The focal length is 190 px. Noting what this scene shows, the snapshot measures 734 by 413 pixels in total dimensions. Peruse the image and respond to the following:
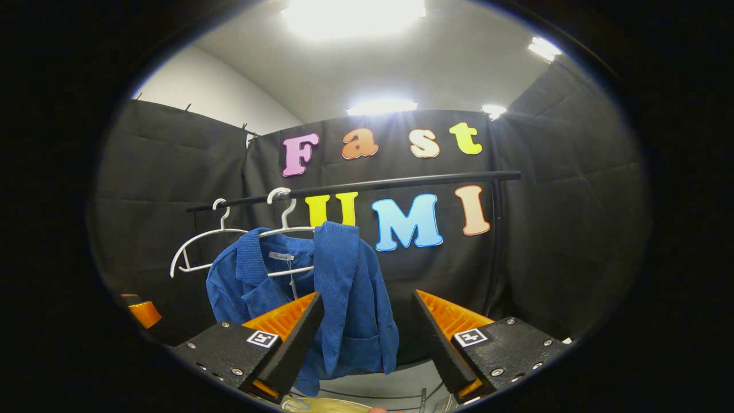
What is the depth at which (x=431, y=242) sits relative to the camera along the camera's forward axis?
980 millimetres

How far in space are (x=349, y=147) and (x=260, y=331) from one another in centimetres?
116.4

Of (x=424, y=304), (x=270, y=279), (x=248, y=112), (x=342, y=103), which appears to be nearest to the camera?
(x=424, y=304)

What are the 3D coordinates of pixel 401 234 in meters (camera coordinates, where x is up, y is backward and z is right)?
(-0.150, -0.998, 0.184)

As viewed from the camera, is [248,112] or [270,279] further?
[248,112]

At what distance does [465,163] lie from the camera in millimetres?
1012

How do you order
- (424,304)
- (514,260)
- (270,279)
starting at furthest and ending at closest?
1. (514,260)
2. (270,279)
3. (424,304)

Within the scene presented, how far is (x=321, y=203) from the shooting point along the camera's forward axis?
1114 millimetres

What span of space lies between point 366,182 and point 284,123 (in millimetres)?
3398

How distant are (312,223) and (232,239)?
651 mm

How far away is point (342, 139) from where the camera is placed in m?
1.116

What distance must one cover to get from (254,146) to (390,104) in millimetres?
2642

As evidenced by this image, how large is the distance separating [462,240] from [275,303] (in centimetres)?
100.6

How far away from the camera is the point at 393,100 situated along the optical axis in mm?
2731

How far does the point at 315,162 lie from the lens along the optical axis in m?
1.141

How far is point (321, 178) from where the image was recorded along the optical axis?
1.130 m

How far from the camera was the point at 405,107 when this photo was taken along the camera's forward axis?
278.9cm

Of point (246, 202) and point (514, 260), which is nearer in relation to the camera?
point (246, 202)

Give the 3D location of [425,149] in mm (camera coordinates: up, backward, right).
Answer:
(430, -1035, 349)

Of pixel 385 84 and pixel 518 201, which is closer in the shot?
pixel 518 201

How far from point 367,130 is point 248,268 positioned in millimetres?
1107

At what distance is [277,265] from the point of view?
346mm

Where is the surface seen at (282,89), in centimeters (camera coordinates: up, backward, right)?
(234.2, -218.4, -145.9)
